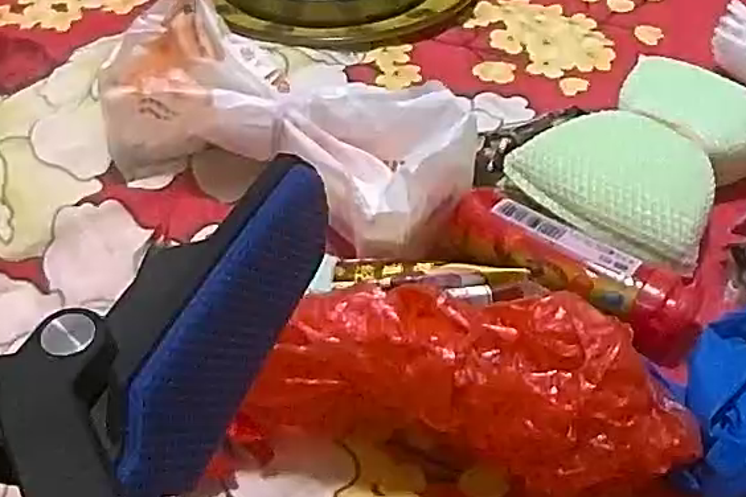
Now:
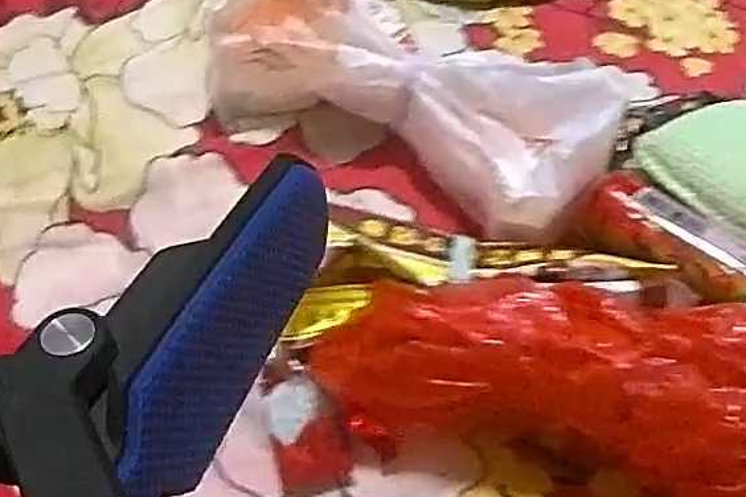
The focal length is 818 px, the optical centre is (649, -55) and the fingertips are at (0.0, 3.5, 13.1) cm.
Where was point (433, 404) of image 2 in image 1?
[293, 404]
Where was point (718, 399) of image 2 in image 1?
[541, 383]
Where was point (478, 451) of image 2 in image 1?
[351, 453]
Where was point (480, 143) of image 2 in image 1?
[343, 168]
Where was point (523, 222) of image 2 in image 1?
[383, 238]
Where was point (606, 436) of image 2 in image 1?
[454, 429]
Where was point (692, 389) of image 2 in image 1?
[515, 374]
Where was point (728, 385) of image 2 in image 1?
[550, 369]
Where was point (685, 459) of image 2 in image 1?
[520, 444]
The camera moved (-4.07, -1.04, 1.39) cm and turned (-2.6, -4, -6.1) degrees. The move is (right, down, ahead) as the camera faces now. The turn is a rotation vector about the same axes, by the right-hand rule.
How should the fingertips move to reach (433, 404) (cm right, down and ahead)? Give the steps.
Match in image 1: (293, 404)
Lens distortion: too large to triangulate
Estimated depth ≈ 17.7 cm
Right of the camera ≈ -5.4 cm
Down from the camera ≈ 11.6 cm
Offset = (right, down, depth) - fingertips = (-5.4, 11.6, 17.7) - (0.0, 3.5, 13.1) = (-5.4, 8.1, 4.6) cm
Between the fingers? no
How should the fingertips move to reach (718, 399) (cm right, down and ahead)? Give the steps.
Match in image 1: (541, 383)
Lens distortion: too large to triangulate
Estimated depth ≈ 16.9 cm
Right of the camera ≈ 1.6 cm
Down from the camera ≈ 10.6 cm
Offset = (right, down, depth) - fingertips = (1.6, 10.6, 16.9) - (0.0, 3.5, 13.1) = (1.6, 7.1, 3.8) cm
Between the fingers? no
